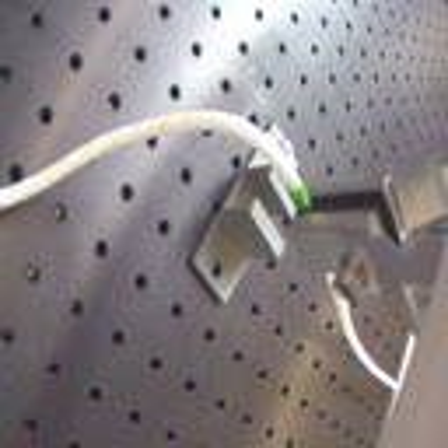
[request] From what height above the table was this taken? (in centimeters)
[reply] 17.6 centimeters.
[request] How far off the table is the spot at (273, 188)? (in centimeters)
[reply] 2.7 centimeters.
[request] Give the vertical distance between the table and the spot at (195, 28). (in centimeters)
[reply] 0.0 centimeters.
